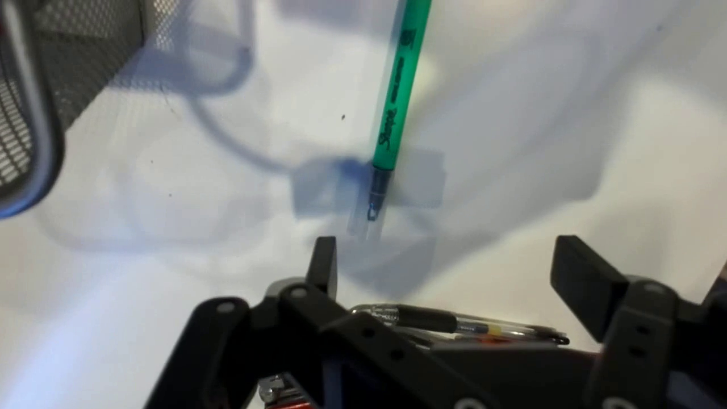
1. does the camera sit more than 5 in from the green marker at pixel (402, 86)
yes
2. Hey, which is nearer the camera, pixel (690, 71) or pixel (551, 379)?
pixel (551, 379)
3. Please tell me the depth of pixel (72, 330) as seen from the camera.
8.9 in
